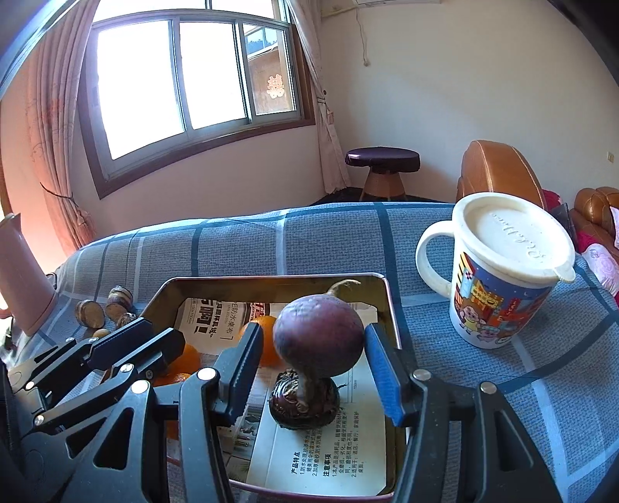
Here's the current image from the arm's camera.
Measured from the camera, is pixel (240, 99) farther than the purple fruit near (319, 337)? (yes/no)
yes
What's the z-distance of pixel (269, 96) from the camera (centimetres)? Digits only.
155.8
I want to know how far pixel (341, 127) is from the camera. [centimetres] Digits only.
209.0
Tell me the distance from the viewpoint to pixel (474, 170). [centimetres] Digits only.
98.1
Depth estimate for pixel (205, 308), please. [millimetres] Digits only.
216
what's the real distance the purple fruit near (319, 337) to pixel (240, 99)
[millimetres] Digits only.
1824
